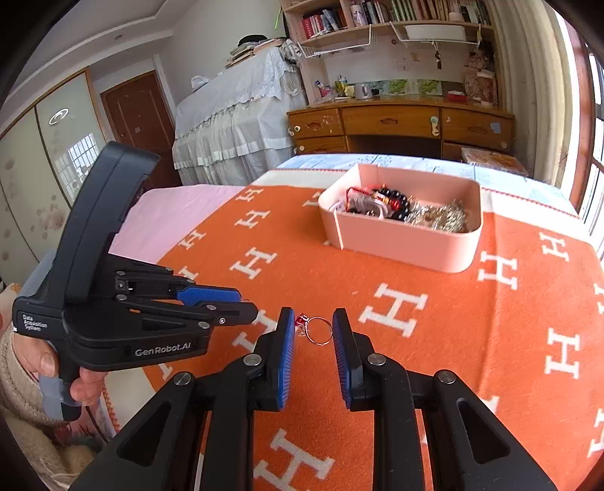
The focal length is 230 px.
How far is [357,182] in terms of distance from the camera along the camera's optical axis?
0.39m

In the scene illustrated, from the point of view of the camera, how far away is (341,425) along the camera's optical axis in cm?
15.4

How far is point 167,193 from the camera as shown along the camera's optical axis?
4.599 ft

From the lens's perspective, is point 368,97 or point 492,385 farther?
point 368,97

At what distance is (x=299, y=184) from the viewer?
1.699 ft

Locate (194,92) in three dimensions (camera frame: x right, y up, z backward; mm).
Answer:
(-1327, 1865, -1880)

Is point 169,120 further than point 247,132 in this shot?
Yes

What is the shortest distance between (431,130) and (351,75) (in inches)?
41.77

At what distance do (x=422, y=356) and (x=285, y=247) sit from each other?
244mm

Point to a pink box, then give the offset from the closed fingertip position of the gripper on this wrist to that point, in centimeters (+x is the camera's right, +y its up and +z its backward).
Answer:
(407, 241), offset (10.5, 5.5, -11.6)

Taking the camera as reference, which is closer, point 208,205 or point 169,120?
point 208,205

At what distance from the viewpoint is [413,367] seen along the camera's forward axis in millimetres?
177

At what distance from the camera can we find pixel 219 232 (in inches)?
17.29

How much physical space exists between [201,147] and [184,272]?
6.934ft

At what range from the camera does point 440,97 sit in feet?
3.76

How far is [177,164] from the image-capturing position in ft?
7.91

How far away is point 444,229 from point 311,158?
0.49 m

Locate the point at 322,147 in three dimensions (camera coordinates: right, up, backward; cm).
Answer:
(6.7, 75.0, -146.4)
